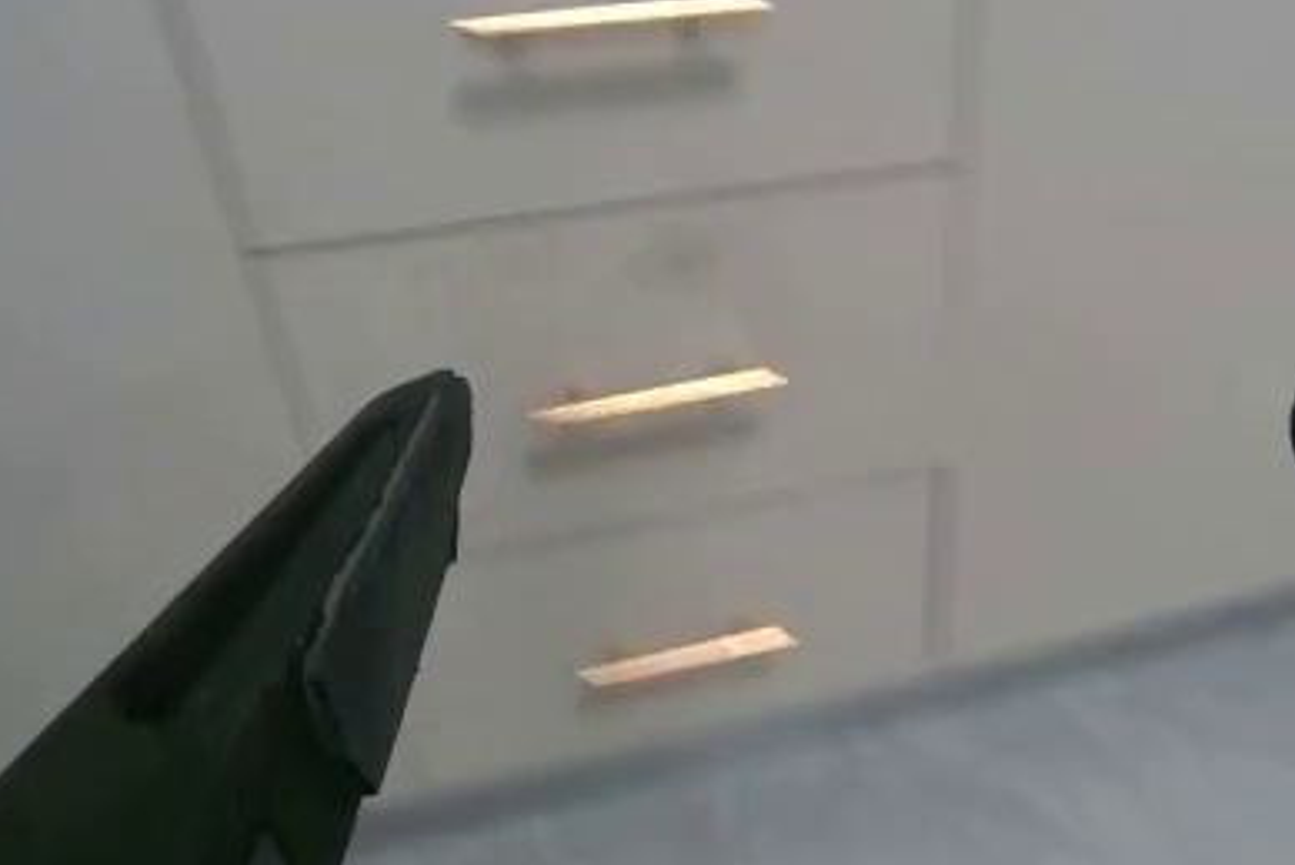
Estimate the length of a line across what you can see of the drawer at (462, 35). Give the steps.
Real size ≈ 39.9 cm
Endpoints: (198, 35), (949, 35)
Apparent size = 949 - 198 = 751 px
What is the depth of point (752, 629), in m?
0.877
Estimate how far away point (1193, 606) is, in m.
1.044
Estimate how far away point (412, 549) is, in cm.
10.6
